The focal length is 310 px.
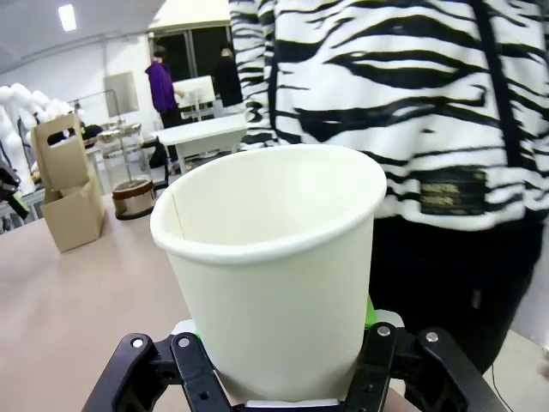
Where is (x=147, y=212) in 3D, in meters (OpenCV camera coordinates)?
(-0.242, -0.003, 0.565)

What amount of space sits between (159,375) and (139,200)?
0.50 metres

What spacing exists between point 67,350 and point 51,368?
2.9 cm

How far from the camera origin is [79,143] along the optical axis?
494 mm

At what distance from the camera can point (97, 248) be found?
1.502 feet

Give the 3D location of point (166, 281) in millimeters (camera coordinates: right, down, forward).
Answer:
(-131, 81, 358)

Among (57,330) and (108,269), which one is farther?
(108,269)

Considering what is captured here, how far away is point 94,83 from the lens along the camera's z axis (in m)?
4.96

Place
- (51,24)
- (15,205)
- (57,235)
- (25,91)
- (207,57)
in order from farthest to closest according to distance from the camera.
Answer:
(207,57) → (51,24) → (25,91) → (57,235) → (15,205)

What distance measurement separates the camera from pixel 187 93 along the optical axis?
4.29 metres

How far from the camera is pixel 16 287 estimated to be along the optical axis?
14.20 inches

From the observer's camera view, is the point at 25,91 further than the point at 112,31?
No

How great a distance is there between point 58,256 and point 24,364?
0.26 meters

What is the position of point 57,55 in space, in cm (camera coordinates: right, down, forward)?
(-411.3, -299.2, 431.1)

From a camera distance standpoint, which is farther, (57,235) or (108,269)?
(57,235)

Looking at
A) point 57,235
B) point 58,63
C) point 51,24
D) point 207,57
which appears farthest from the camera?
point 207,57

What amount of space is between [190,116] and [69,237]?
15.017ft

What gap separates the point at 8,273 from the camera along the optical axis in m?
0.40

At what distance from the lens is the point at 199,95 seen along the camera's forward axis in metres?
4.49

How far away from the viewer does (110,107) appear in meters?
5.26

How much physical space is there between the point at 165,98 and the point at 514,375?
13.733 feet

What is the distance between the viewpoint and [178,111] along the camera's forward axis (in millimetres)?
3861

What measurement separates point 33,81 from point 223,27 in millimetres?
4119
